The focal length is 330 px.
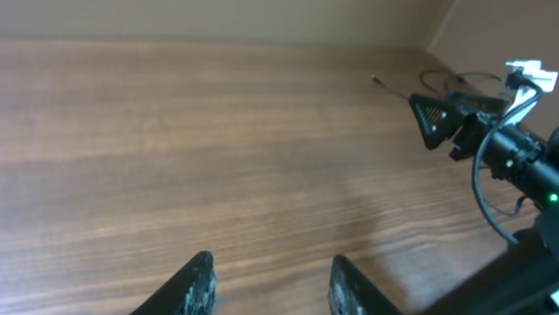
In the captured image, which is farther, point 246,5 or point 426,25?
point 426,25

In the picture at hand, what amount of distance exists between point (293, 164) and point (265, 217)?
0.131 m

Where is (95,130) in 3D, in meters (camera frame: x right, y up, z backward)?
(-0.307, 0.045, -0.543)

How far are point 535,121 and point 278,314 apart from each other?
858 millimetres

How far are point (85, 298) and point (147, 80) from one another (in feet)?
1.460

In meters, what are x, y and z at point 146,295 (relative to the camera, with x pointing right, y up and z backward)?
(-0.153, -0.159, -0.380)

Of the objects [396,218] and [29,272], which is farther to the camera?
[396,218]

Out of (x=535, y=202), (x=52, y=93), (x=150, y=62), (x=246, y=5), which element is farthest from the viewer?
(x=246, y=5)

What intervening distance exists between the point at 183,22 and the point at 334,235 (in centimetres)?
62.2

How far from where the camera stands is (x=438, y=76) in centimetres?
98.9

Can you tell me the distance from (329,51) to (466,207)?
22.44 inches

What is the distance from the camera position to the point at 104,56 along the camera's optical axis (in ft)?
2.300

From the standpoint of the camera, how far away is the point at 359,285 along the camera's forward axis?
0.074 metres

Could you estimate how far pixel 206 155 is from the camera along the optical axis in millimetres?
557

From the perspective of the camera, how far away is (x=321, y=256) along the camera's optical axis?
0.466 meters

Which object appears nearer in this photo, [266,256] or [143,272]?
[143,272]

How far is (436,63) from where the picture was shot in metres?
1.066

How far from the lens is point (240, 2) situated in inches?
31.86

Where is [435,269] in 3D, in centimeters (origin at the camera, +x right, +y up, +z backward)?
(23.2, -16.7, -49.2)

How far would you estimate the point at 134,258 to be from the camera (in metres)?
0.406

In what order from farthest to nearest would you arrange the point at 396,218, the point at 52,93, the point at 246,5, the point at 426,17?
1. the point at 426,17
2. the point at 246,5
3. the point at 52,93
4. the point at 396,218

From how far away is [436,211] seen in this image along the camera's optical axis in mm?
579

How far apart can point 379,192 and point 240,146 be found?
259mm
